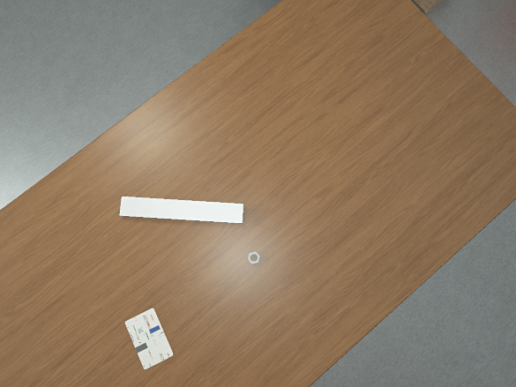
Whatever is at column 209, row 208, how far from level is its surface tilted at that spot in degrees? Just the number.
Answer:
0
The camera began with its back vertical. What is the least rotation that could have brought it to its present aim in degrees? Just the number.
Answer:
81
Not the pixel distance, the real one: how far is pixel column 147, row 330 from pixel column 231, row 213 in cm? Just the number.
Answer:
24.5
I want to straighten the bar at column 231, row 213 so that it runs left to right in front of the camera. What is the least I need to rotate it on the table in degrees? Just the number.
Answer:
3
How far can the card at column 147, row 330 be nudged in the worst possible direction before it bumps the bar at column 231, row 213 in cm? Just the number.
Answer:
15.5
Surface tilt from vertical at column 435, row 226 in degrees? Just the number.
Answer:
90
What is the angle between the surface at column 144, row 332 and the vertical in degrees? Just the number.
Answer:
90
